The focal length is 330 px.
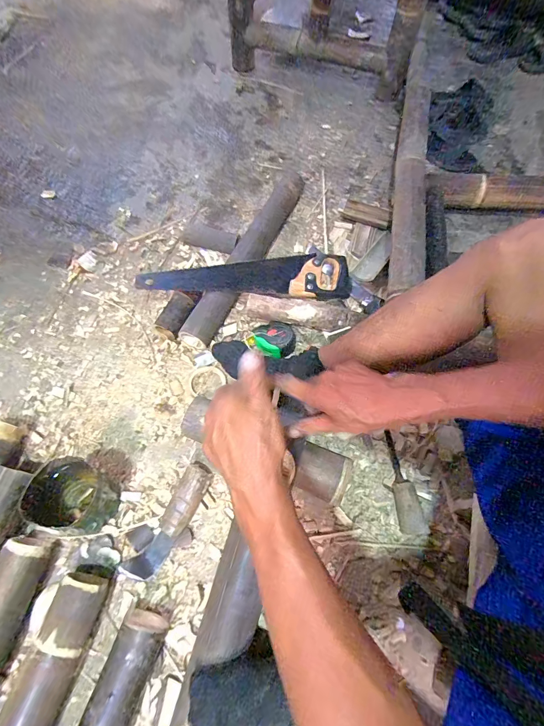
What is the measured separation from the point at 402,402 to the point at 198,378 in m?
0.435

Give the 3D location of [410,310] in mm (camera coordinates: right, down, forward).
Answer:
(195, -74, 472)

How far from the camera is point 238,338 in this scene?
70.8 cm

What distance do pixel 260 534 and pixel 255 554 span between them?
15mm

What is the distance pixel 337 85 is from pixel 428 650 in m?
1.402

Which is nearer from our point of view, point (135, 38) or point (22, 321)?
point (22, 321)

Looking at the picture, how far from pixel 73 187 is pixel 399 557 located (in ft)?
3.743

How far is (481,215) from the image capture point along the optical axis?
856mm

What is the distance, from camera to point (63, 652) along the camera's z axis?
44.6 centimetres

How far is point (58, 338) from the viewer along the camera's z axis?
2.351 feet

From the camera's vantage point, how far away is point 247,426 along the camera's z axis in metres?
0.326

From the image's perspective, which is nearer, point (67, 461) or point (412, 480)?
point (67, 461)

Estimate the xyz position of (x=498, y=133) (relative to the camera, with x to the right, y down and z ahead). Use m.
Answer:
(0.673, -0.681, 0.992)

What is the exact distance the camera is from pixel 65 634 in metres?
0.455

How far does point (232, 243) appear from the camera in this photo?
83.3 cm

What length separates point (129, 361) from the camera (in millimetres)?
699

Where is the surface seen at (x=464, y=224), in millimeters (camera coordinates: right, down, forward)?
(505, -363, 877)

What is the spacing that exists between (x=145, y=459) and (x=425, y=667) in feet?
1.794

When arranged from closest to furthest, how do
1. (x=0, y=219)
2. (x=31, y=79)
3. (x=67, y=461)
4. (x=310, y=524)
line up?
(x=67, y=461), (x=310, y=524), (x=0, y=219), (x=31, y=79)

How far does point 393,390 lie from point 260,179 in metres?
0.809

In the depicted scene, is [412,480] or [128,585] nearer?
[128,585]

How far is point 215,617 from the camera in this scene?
0.438 m

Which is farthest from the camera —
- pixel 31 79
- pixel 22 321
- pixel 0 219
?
pixel 31 79
